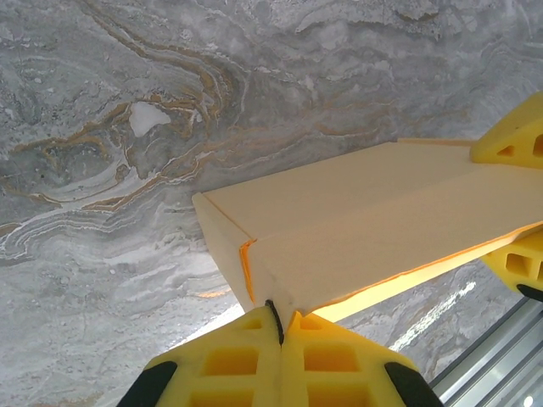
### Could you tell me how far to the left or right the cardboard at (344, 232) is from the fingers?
Right 2.0cm.

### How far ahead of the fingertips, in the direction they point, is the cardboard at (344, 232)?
2.5cm.

